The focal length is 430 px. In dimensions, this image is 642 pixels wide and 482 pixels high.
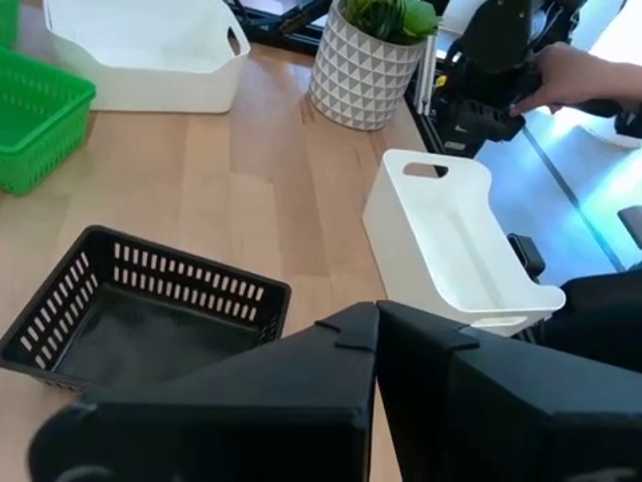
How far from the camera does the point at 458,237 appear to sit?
515mm

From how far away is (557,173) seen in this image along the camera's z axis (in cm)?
279.8

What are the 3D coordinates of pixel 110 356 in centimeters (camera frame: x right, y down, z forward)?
(-15.5, 8.5, 32.1)

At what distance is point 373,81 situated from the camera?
0.554m

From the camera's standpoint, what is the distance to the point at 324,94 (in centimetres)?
59.3

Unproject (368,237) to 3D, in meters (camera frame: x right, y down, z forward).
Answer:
(0.052, -0.003, 0.474)

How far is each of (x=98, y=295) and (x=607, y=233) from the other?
2.838m

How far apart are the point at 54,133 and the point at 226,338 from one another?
0.236 meters

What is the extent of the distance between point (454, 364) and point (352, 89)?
548 mm

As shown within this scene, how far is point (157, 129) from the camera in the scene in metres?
0.493

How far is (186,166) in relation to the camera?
0.471 meters

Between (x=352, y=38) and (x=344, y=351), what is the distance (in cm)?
53.2

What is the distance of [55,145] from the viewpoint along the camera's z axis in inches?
15.64

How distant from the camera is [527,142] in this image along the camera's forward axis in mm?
2989

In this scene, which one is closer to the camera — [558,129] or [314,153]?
[314,153]

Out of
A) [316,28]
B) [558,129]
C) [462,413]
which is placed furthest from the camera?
[558,129]

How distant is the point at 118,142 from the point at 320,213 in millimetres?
226

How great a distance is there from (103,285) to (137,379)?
0.282ft

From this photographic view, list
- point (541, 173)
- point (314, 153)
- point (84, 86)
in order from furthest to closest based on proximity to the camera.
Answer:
point (541, 173)
point (314, 153)
point (84, 86)

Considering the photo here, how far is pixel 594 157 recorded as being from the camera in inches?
123.64

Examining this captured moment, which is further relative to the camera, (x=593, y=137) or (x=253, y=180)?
(x=593, y=137)

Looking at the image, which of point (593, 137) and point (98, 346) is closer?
point (98, 346)

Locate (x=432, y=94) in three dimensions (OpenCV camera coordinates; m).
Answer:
(0.187, -0.245, 0.721)
